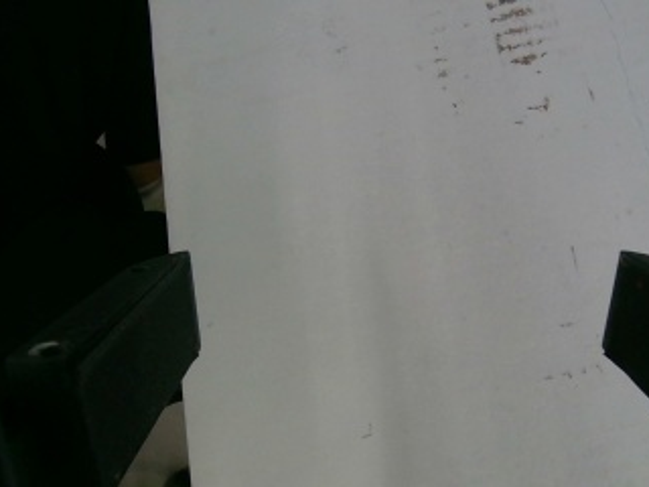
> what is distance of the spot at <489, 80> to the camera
0.273 meters.
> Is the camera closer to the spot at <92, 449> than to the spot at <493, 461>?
Yes.
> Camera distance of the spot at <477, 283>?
0.251 meters.
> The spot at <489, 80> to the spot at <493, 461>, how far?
0.228 meters.
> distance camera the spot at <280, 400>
0.251 meters.
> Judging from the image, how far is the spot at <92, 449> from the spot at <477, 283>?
0.224 meters.
